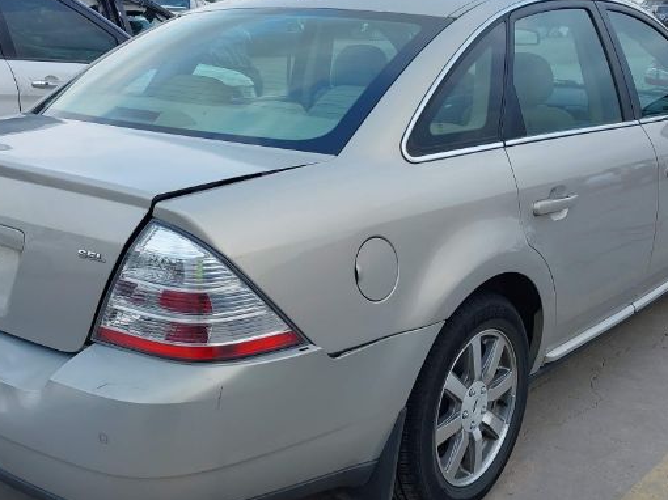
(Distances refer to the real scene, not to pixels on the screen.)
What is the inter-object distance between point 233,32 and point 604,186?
1419mm

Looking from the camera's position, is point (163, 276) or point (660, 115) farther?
point (660, 115)

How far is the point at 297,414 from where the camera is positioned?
2.16 metres

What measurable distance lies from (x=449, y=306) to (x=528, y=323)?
74cm

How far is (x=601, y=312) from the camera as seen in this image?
3.58 metres

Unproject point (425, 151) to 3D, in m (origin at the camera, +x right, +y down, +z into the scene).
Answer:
(0.26, -0.28, 2.60)

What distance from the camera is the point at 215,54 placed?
3104 mm

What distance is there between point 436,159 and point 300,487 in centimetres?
100

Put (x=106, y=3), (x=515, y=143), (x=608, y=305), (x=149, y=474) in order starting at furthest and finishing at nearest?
(x=106, y=3) > (x=608, y=305) > (x=515, y=143) > (x=149, y=474)

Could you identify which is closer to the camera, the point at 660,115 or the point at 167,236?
the point at 167,236

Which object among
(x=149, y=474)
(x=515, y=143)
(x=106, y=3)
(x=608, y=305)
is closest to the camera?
(x=149, y=474)

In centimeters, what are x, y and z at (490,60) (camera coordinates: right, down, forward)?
(50, -61, 297)

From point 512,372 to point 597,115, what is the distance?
110 centimetres

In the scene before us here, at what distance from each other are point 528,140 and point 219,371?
1.48 meters

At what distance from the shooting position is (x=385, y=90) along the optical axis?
263cm

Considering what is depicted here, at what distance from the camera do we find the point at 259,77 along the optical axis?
2892mm

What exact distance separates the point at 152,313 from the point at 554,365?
1.83 m

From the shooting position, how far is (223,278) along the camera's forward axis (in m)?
2.01

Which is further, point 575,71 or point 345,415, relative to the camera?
point 575,71

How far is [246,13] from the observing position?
3.29 m

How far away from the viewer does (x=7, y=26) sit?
18.2 feet

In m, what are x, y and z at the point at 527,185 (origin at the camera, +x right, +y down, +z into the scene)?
(0.60, -0.20, 2.89)

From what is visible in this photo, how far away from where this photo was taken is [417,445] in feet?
8.39
